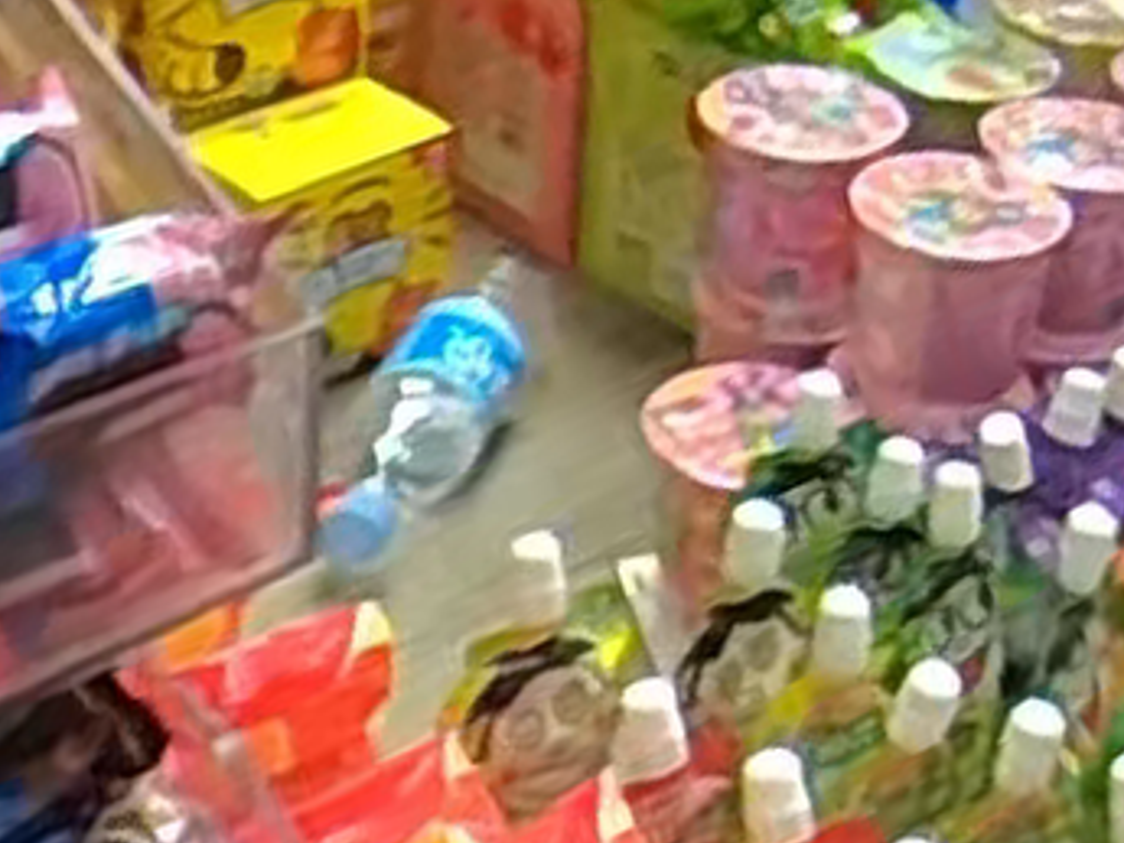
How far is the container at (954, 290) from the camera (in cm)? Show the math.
Edge pixels: (945, 150), (945, 432)
Real span ≈ 12.8 cm
Apparent span = 432 - 150 = 282 px
Focal length ≈ 2370 px
Depth = focal length * real span / apparent span = 2370 * 12.8 / 282 = 107.6 cm
